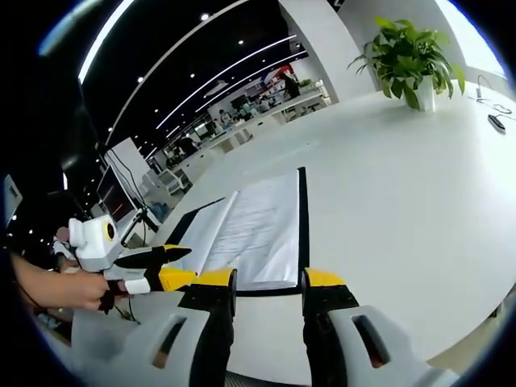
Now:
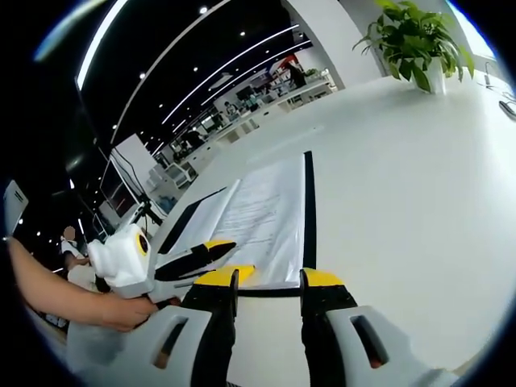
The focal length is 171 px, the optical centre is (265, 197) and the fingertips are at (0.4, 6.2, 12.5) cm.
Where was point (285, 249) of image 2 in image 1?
[282, 254]
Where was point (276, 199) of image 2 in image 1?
[272, 211]
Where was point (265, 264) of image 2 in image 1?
[263, 267]
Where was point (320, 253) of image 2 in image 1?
[312, 258]
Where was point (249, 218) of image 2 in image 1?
[248, 226]
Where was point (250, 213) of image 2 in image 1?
[248, 222]
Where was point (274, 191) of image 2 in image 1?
[271, 203]
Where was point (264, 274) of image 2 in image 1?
[262, 276]
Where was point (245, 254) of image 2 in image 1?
[244, 259]
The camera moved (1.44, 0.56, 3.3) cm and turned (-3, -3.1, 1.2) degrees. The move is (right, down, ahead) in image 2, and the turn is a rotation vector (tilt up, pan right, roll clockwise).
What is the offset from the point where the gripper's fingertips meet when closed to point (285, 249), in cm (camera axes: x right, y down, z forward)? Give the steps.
Same point in image 1: (282, 254)
Lens distortion: small
Corrected for the turn = (282, 254) rotated by (3, 3.1, -1.2) degrees = (292, 244)
Parallax in x = 292 - 285 = 7 px, too small to triangulate
Depth by eye: about 18.9 cm
Right of the camera: about 2.4 cm
Down from the camera: about 6.0 cm
From the fingertips = (right, down, depth) - fingertips = (2.4, 6.0, 18.9) - (0.4, 6.2, 12.5) = (2.0, -0.2, 6.4) cm
Between the fingers? no
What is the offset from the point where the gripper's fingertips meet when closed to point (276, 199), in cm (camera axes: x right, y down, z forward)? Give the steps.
Same point in image 1: (272, 211)
Lens distortion: small
Corrected for the turn = (272, 211) rotated by (3, 3.1, -1.2) degrees = (281, 202)
Parallax in x = 281 - 276 = 5 px, too small to triangulate
Depth by eye: about 29.0 cm
Right of the camera = (x - centre x) * depth / focal length = (276 - 265) * 29.0 / 171 = 1.9 cm
Down from the camera = (y - centre y) * depth / focal length = (199 - 197) * 29.0 / 171 = 0.3 cm
From the fingertips = (right, down, depth) - fingertips = (1.9, 0.3, 29.0) - (0.4, 6.2, 12.5) = (1.5, -5.9, 16.5) cm
Between the fingers? no
